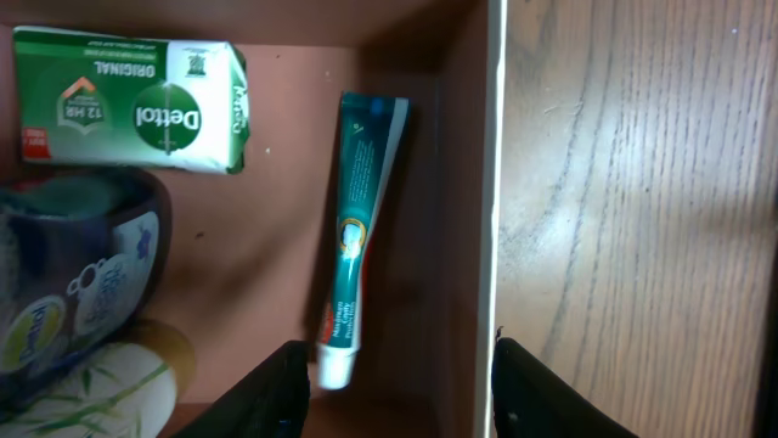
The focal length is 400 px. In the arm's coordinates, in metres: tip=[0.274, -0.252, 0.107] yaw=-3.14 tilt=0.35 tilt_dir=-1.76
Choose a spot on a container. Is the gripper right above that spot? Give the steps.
Container: at (411, 49)
Where the gripper would land: (375, 257)
Gap right in the image ≈ 0.017 m
Gap up in the image ≈ 0.105 m
Image right, in the arm's axes = (cos(yaw), sin(yaw)) = (cos(-3.14), sin(-3.14)) = (-1.000, -0.002)
Image up, in the arm's axes = (-sin(yaw), cos(yaw)) = (0.002, -1.000)
Move = gap right × image right + gap up × image up = 0.017 × (-1.000, -0.002) + 0.105 × (0.002, -1.000) = (-0.017, -0.105) m
New position = tip + move = (0.274, -0.252) + (-0.017, -0.105) = (0.257, -0.357) m
Distance to move = √((-0.017)² + (-0.105)²) = 0.106 m
Lined up (within 0.02 m)? 0.106 ≥ 0.02, so no
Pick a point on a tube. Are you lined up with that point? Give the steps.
Tube: at (373, 116)
Where the gripper would land: (375, 257)
Gap right in the image ≈ -0.002 m
Gap up in the image ≈ 0.072 m
Image right, in the arm's axes = (cos(yaw), sin(yaw)) = (cos(-3.14), sin(-3.14)) = (-1.000, -0.002)
Image up, in the arm's axes = (-sin(yaw), cos(yaw)) = (0.002, -1.000)
Move = gap right × image right + gap up × image up = -0.002 × (-1.000, -0.002) + 0.072 × (0.002, -1.000) = (0.002, -0.072) m
New position = tip + move = (0.274, -0.252) + (0.002, -0.072) = (0.276, -0.324) m
Distance to move = √(0.002² + (-0.072)²) = 0.072 m
Lined up (within 0.02 m)? 0.072 ≥ 0.02, so no
